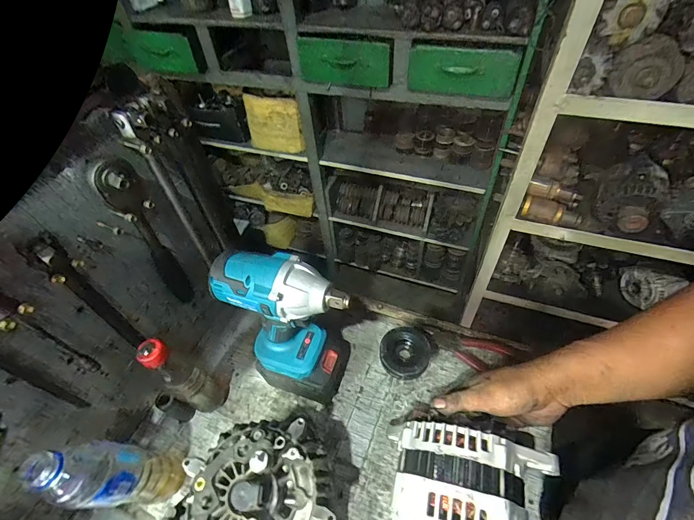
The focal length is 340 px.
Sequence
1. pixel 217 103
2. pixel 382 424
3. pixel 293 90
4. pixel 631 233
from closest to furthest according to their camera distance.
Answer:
pixel 382 424
pixel 631 233
pixel 293 90
pixel 217 103

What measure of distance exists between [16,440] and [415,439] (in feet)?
1.418

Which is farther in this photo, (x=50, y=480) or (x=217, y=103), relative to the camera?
(x=217, y=103)

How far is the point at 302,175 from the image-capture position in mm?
1493

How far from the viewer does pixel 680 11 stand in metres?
0.530

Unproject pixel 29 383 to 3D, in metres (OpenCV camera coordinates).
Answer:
(-0.335, 0.130, 0.362)

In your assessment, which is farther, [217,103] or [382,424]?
[217,103]

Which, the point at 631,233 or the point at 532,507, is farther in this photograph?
the point at 631,233

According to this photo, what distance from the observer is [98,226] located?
380 mm

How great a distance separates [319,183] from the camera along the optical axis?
4.606 ft

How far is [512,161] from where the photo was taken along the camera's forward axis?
990 millimetres

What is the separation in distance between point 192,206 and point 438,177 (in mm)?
923

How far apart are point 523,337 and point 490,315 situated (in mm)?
160

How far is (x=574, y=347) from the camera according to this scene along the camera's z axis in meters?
0.377

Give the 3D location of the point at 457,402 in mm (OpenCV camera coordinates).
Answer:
(128, 166, 399)

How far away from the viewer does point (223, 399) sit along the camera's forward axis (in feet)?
1.769

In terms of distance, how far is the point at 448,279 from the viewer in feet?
5.228

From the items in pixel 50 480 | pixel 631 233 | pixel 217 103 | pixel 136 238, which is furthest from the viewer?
pixel 217 103

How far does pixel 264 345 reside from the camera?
0.460m

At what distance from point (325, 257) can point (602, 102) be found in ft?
4.387

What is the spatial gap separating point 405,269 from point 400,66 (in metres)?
0.943

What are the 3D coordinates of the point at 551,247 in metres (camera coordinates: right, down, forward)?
(0.690, -0.043, 1.151)

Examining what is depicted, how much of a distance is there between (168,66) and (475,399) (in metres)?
1.365
